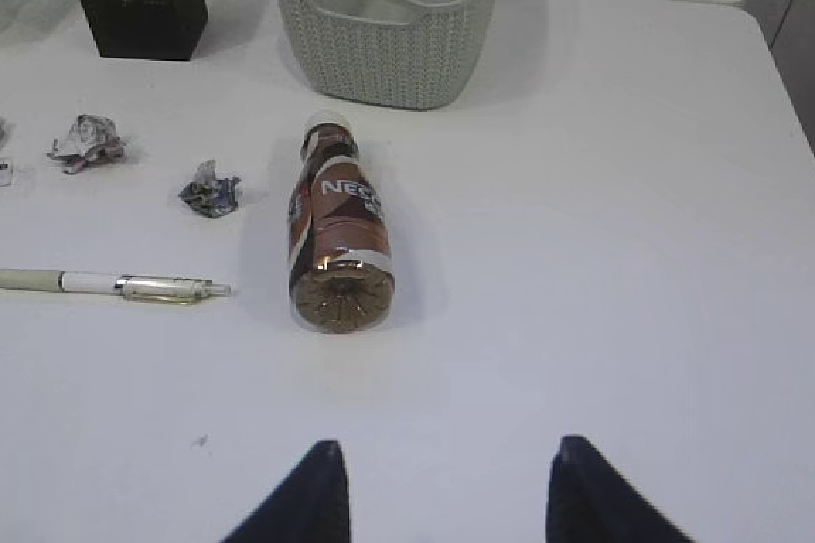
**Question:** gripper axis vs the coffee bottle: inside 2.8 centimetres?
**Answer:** No.

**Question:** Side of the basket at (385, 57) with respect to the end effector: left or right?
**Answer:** Left.

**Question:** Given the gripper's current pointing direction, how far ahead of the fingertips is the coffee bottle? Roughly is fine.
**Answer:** 26 centimetres.

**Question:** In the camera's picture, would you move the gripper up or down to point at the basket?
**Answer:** Up.

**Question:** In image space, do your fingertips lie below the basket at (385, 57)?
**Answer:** Yes.

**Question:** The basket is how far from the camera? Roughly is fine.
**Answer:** 50 centimetres.

